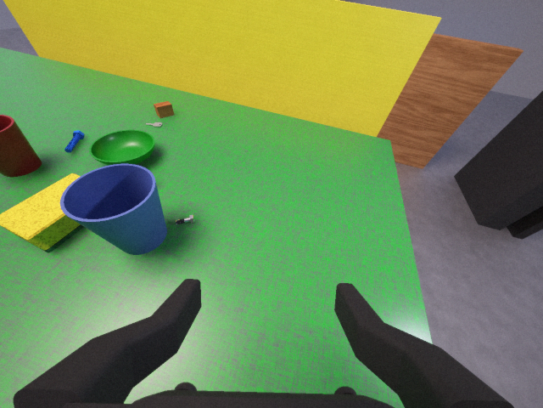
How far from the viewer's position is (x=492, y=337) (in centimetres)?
89.2

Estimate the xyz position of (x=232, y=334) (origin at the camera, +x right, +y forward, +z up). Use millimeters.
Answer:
(-44, 227, -148)

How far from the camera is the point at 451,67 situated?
1.211m

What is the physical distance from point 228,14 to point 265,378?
33.77 inches

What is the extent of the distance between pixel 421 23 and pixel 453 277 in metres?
1.176

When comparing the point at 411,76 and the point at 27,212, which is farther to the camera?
the point at 411,76

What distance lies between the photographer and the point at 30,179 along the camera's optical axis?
1.119 feet

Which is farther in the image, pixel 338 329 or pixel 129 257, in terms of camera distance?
pixel 129 257

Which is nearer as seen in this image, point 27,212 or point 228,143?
point 27,212

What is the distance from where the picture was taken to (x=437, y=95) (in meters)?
1.325

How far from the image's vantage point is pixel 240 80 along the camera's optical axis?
72.8 cm

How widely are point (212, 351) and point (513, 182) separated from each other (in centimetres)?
181.4

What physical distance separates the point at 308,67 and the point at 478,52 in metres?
1.242

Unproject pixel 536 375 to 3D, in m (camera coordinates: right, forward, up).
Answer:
(1.083, 0.817, -0.698)

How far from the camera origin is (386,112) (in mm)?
669

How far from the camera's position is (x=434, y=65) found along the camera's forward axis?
122.4 centimetres

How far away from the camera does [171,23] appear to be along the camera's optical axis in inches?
26.07
